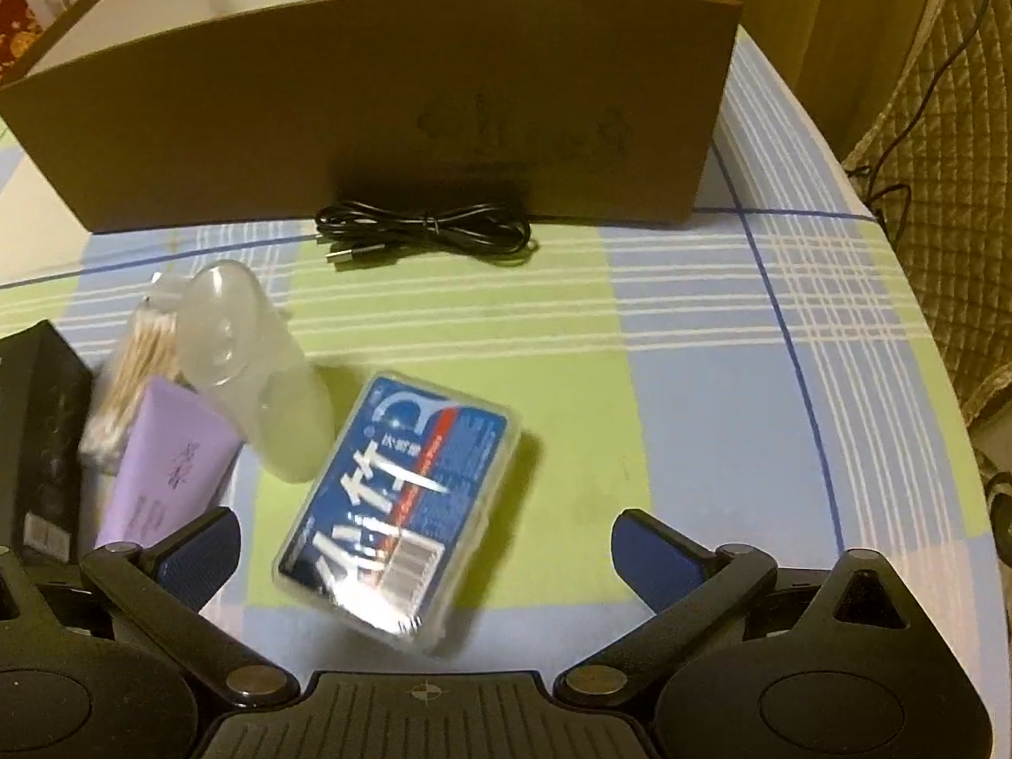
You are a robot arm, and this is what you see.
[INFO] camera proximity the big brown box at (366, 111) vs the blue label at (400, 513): blue label
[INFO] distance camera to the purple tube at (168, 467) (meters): 0.202
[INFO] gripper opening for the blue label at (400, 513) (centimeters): 4.8
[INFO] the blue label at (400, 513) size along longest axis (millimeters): 76
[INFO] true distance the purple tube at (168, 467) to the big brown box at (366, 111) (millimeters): 160
